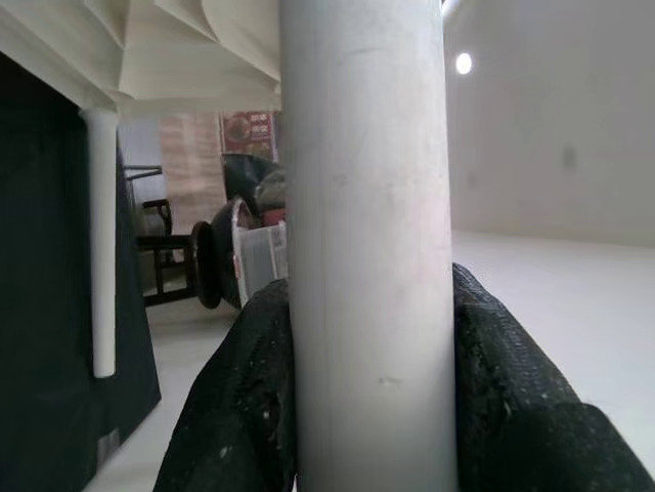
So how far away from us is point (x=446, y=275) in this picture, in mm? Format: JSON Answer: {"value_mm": 69}
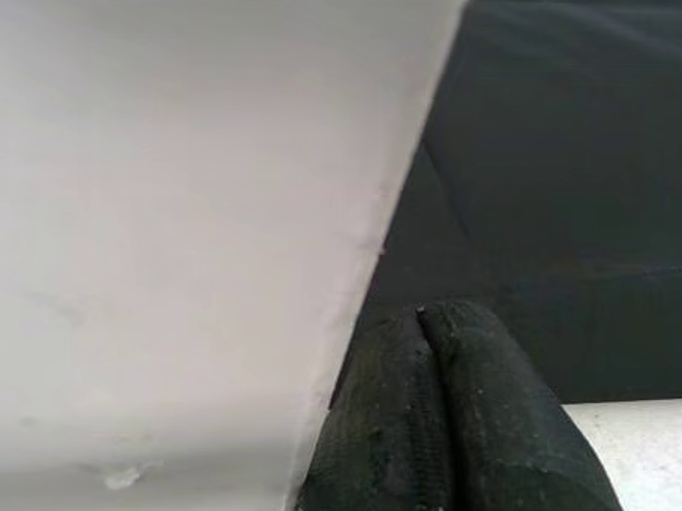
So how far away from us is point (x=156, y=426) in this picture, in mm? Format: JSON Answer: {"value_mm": 74}
